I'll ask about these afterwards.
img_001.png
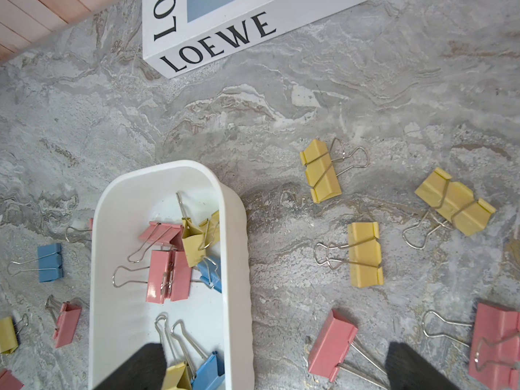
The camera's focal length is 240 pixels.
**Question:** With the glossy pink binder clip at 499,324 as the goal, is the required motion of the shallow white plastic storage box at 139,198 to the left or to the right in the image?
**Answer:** right

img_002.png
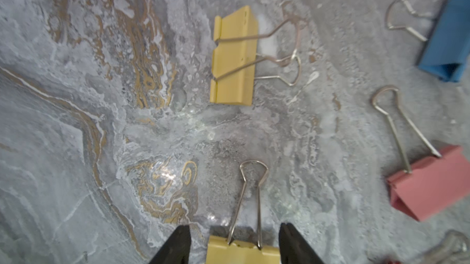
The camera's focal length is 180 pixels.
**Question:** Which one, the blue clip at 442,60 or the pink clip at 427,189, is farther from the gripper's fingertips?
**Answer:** the blue clip

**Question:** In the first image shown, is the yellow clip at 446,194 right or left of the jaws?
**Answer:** right

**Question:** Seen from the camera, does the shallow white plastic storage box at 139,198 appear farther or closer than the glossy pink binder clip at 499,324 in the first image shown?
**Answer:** farther

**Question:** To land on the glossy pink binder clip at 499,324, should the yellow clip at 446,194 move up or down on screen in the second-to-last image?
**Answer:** down

